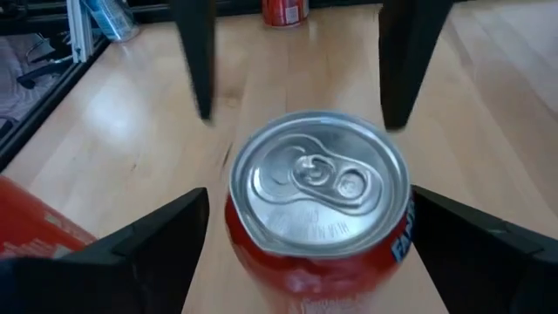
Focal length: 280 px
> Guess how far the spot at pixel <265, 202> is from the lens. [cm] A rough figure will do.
Close to 9 cm.
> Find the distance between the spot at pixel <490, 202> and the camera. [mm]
Its depth is about 201 mm.
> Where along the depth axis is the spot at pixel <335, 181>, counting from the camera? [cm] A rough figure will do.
Roughly 9 cm.
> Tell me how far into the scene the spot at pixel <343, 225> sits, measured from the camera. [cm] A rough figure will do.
Roughly 8 cm.
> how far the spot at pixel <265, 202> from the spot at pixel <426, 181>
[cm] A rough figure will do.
About 18 cm, straight-line.
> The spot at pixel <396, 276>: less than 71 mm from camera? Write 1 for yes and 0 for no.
0
